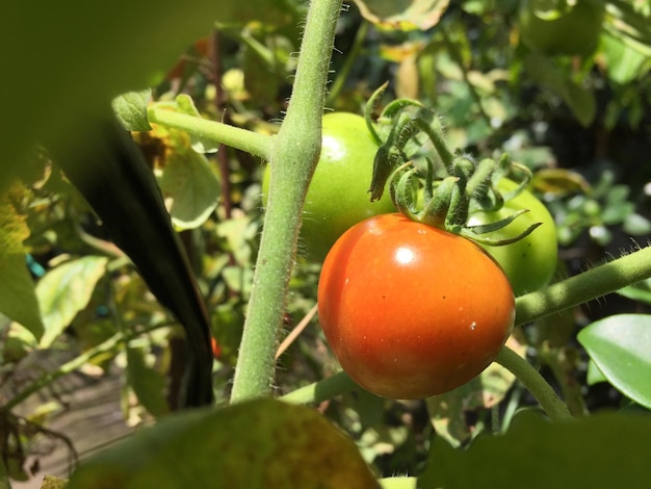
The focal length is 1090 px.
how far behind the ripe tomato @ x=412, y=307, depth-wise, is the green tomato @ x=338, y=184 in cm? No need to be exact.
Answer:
5
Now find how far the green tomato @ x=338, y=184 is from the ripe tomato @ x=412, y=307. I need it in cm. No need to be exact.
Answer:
6
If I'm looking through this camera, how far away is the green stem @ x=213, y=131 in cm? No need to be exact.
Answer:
29
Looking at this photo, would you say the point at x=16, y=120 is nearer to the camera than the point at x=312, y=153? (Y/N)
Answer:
Y
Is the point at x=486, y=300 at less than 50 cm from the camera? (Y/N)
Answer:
Y
